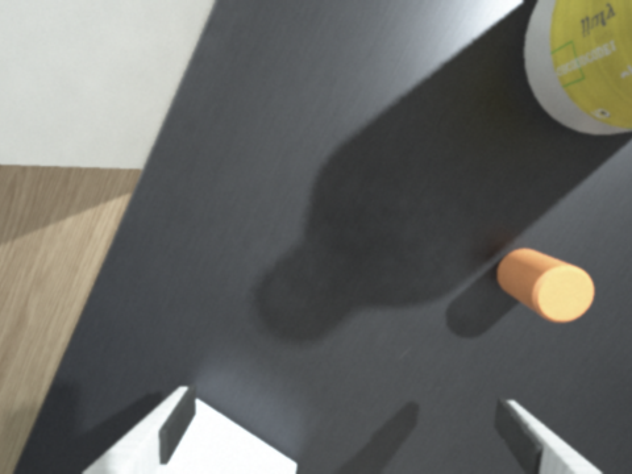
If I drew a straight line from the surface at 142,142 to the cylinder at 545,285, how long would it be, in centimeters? It's about 85.2 centimeters.
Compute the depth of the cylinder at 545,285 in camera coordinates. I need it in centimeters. Approximately 10.7 centimeters.
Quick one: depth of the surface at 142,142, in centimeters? Somewhere near 78.3 centimeters.
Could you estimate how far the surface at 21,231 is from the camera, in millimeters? It's about 1147 millimeters away.
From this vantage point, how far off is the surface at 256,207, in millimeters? It's about 138 millimeters away.
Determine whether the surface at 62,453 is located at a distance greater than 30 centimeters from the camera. No.
